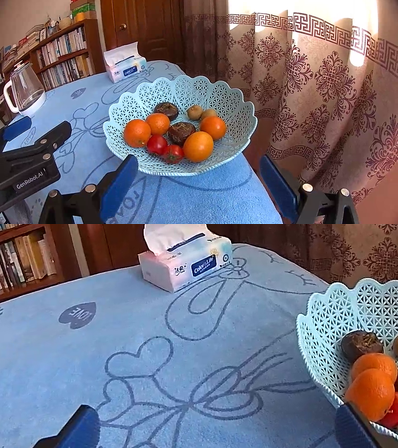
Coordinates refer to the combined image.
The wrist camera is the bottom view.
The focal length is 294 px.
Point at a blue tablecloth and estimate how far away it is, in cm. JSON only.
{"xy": [68, 370], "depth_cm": 29.3}
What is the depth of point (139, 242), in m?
1.37
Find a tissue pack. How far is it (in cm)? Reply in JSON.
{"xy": [185, 262], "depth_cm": 42.0}
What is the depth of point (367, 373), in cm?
18.2
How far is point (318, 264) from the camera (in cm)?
108.3
